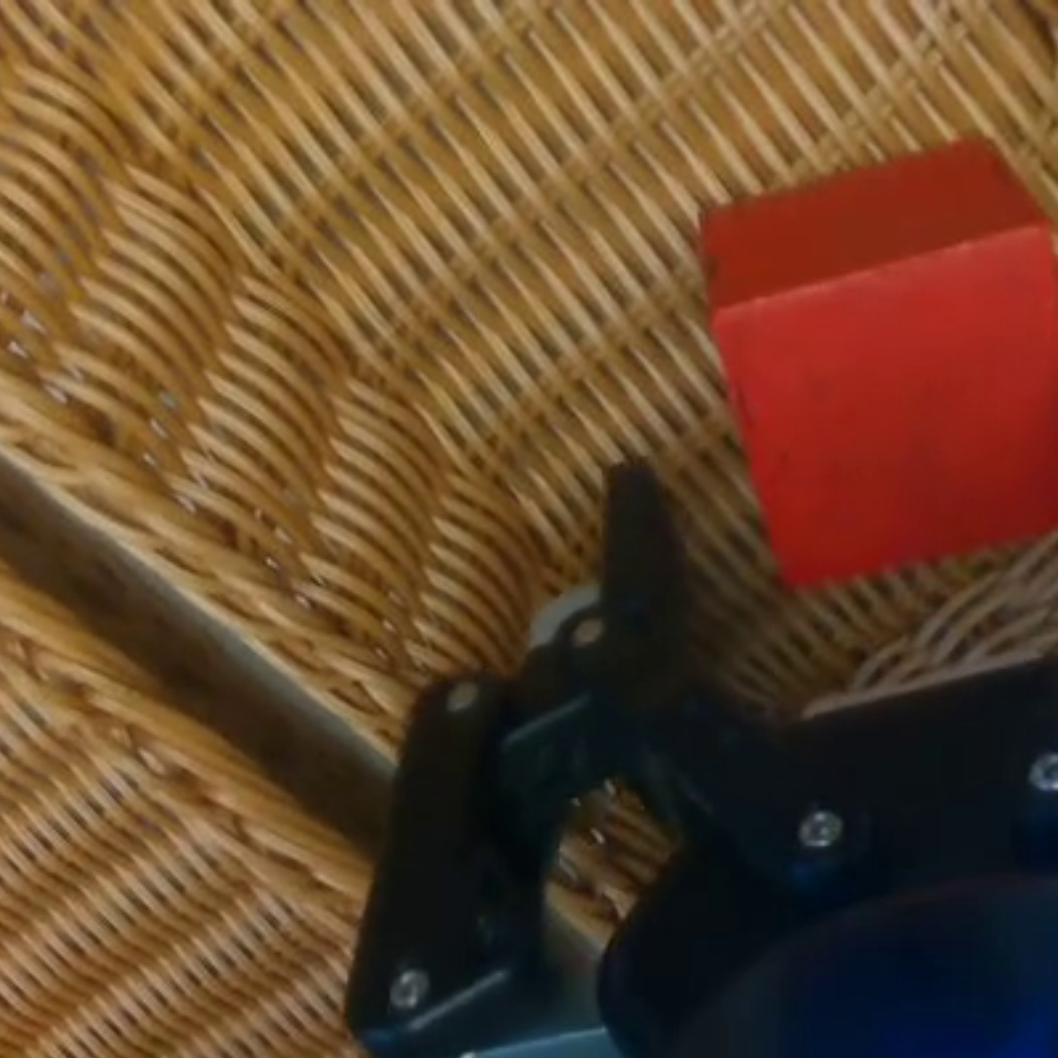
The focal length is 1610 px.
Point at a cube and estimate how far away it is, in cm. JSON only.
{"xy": [900, 361], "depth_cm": 23.5}
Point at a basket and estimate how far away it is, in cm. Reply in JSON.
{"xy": [160, 316], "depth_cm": 26.6}
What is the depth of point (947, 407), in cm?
24.0
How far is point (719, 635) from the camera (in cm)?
32.9
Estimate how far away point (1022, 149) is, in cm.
27.7
